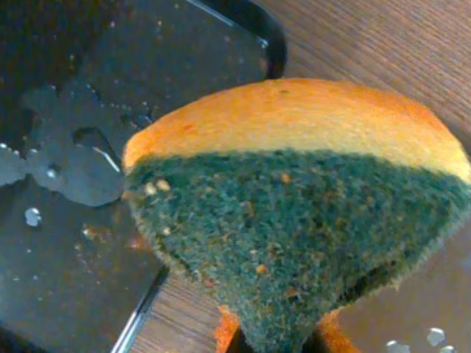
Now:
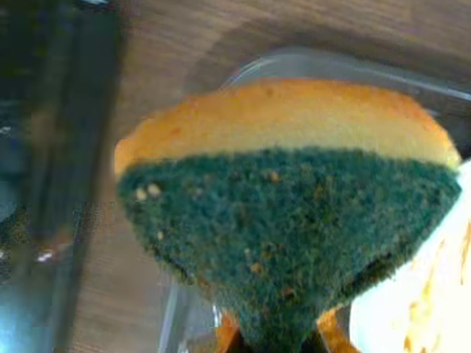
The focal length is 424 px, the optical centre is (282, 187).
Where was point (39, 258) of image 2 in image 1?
[129, 245]
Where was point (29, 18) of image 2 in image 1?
[187, 36]
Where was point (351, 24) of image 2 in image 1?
[462, 118]
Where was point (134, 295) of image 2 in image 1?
[202, 301]
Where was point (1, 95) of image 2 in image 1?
[141, 95]
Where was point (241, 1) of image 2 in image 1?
[374, 73]
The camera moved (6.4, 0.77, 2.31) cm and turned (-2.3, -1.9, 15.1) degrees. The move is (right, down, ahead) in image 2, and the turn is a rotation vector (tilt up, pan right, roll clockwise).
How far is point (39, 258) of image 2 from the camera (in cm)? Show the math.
Same point in image 1: (129, 245)
Lens distortion: small
Without the rotation = (129, 245) rotated by (2.3, 1.9, -15.1) degrees = (163, 263)
Shift in x = 163 - 39 = 124 px
Pixels from centre = 163 - 282 = -119 px
Depth = (focal length * move right - pixels from centre * move ahead) / shift = (424 * 6.4 - (-119) * 2.31) / 124 = (2713.6 - (-274.89)) / 124 = 2988.49 / 124 = 24.1 cm
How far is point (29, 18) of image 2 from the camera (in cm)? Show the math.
Same point in image 1: (187, 36)
Lens distortion: small
Without the rotation = (187, 36) rotated by (2.3, 1.9, -15.1) degrees = (162, 47)
Shift in x = 162 - 29 = 133 px
Pixels from centre = 162 - 282 = -120 px
Depth = (focal length * move right - pixels from centre * move ahead) / shift = (424 * 6.4 - (-120) * 2.31) / 133 = (2713.6 - (-277.2)) / 133 = 2990.8 / 133 = 22.5 cm
